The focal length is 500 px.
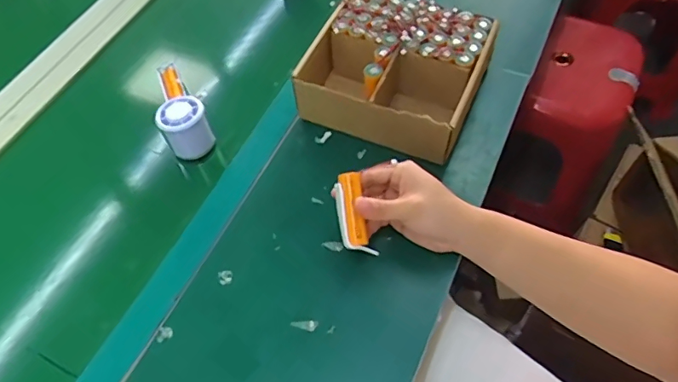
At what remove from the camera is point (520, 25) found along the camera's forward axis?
42.17 inches

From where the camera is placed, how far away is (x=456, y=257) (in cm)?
52.9

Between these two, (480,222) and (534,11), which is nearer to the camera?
(480,222)

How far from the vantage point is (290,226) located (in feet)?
1.800

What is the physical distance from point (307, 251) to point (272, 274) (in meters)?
0.045

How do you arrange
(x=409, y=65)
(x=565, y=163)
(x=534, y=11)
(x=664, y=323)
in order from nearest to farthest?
(x=664, y=323), (x=409, y=65), (x=534, y=11), (x=565, y=163)

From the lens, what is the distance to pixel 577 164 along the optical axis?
116.7 centimetres

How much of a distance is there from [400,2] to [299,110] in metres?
0.185

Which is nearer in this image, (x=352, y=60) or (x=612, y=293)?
(x=612, y=293)

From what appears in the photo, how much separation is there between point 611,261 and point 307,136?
351 millimetres

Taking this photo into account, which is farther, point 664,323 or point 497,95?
point 497,95

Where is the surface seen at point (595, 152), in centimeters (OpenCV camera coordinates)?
(56.4, -8.5, 111.7)

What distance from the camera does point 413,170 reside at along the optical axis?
492 mm

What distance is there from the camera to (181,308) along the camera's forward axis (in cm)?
50.0

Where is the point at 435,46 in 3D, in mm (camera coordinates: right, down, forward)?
(111, -167, 579)

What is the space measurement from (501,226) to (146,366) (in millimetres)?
372

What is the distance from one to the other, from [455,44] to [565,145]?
637mm

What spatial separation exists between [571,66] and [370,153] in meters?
0.702

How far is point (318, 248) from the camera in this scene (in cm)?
53.3

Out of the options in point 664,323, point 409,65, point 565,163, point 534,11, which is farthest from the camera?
point 565,163

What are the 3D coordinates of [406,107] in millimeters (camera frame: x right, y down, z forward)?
(87, -108, 646)

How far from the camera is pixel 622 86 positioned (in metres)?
1.066

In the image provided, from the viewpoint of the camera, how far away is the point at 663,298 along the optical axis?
45.0cm
